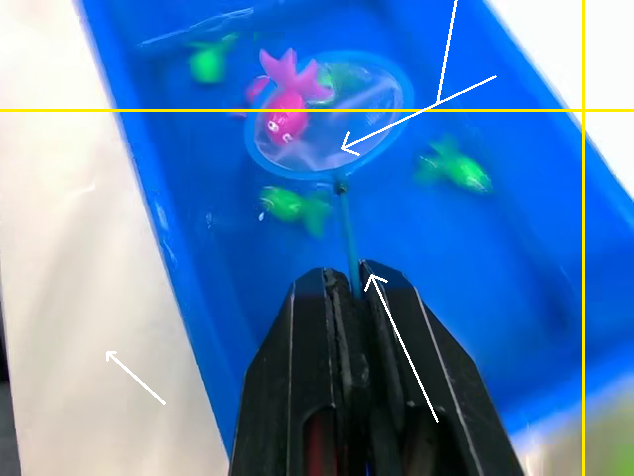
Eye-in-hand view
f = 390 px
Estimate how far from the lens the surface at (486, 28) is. approximately 187 mm
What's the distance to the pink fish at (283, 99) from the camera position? approximately 188 mm
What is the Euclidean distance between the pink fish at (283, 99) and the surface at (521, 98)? approximately 113 mm
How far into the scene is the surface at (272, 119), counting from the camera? approximately 183 mm
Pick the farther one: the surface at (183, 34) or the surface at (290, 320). the surface at (183, 34)
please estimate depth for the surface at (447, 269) approximately 199 mm
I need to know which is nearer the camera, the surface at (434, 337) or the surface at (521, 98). the surface at (434, 337)
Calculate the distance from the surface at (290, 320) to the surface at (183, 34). approximately 239 mm
